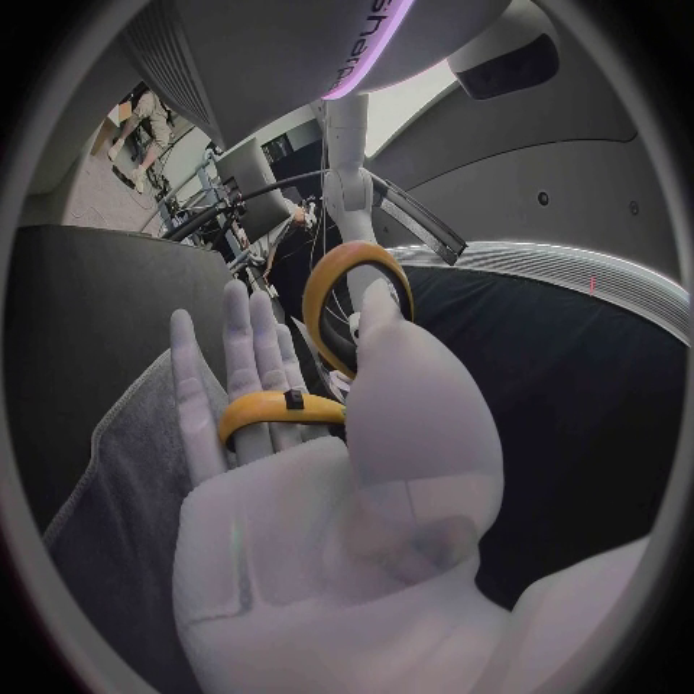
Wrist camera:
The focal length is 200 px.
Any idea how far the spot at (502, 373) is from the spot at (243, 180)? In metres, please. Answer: 1.892 meters
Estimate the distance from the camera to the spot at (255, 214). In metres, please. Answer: 1.107 meters
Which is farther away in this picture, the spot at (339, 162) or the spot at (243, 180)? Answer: the spot at (243, 180)
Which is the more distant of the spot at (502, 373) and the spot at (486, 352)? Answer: the spot at (486, 352)
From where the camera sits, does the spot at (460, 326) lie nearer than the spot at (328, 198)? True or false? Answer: false
